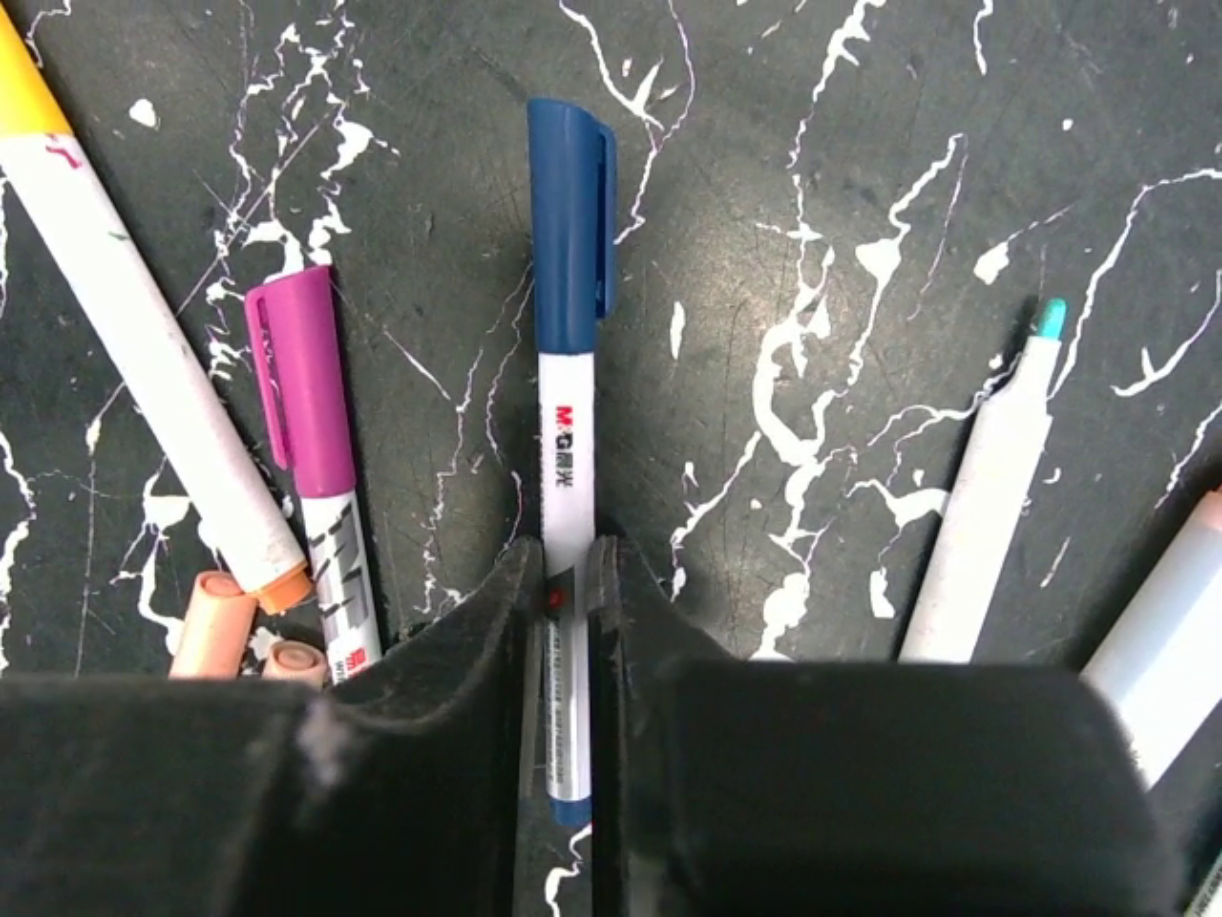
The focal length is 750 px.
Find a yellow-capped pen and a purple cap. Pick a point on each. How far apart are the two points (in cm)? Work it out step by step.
Yellow-capped pen: pixel (35, 113), depth ≈ 12.4 cm
Purple cap: pixel (291, 316), depth ≈ 12.9 cm
Offset across the image ≈ 5.2 cm
Depth offset = 12.9 - 12.4 = 0.5 cm
Distance = √(offset across the image² + depth offset²) = √(5.2² + 0.5²) = 5.2 cm
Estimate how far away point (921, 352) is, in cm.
14.2
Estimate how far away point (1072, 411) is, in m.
0.14
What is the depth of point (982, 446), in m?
0.14
